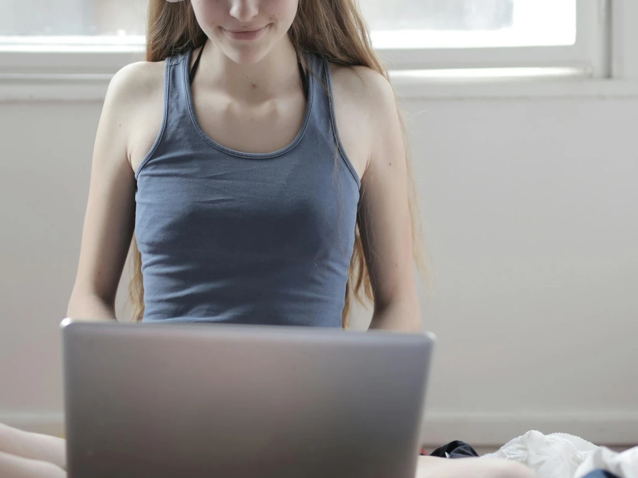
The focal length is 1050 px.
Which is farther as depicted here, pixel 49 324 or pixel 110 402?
pixel 49 324

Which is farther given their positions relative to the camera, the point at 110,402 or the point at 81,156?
the point at 81,156

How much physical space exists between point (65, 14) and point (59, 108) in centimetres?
30

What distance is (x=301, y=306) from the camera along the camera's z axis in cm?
142

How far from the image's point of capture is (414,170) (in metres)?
2.22

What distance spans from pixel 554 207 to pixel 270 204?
0.96m

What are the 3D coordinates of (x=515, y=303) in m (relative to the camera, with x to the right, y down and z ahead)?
(0.41, 0.14, 2.22)

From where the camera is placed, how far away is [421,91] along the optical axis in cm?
219

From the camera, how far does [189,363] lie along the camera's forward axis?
37.0 inches

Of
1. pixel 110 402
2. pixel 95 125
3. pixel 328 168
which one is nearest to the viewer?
pixel 110 402

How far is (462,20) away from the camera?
7.80 feet

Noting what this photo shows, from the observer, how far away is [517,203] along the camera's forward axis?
2.21 metres

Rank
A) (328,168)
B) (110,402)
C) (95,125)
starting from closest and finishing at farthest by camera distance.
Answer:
1. (110,402)
2. (328,168)
3. (95,125)

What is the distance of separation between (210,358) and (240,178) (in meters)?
0.55

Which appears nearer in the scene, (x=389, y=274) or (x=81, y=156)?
(x=389, y=274)

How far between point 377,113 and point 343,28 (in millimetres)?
162

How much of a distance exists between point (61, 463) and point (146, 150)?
49 centimetres

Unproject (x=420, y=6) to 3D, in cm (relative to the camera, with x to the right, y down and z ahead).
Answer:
(23, -53, 237)

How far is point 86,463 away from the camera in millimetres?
1009

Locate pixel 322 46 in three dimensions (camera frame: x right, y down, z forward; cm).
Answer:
(1, -30, 163)

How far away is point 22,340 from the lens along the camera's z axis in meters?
2.19

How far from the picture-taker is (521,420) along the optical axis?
2207 mm

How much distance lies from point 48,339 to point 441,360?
825mm
